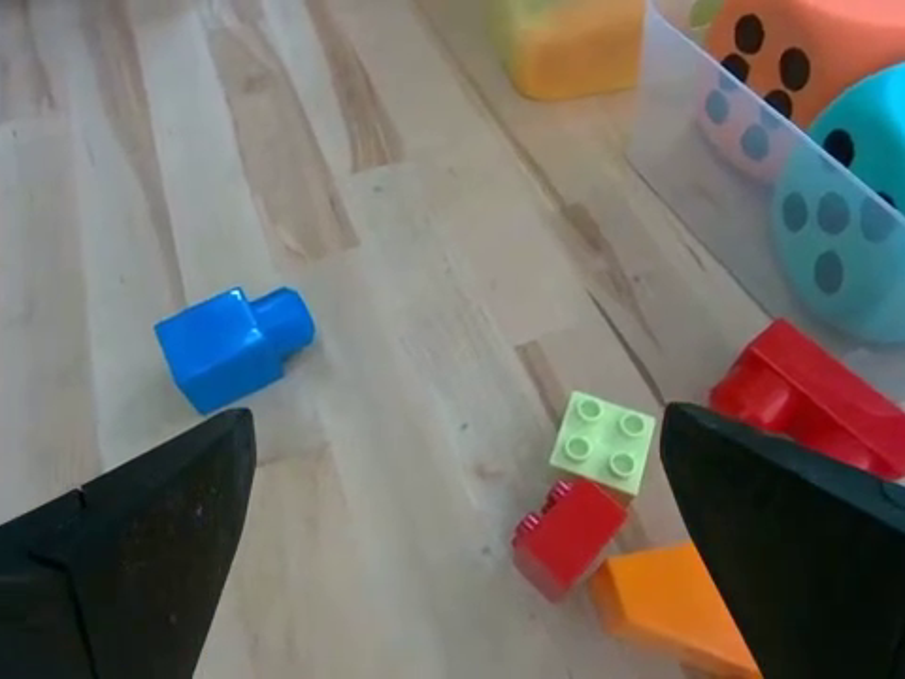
Turning the picture a quarter turn counterclockwise, is the larger red block at (815, 404) then below or above the light-green block at (608, 438)?
(A) above
(B) below
A

Which way should a virtual pan shift the view, right or left, so that the light-green block at (608, 438) drifts toward the edge?
(A) left
(B) right
A

If the image were flipped vertically, which would be further left, the blue block at (232, 344) or the larger red block at (815, 404)?
(A) the larger red block
(B) the blue block
B

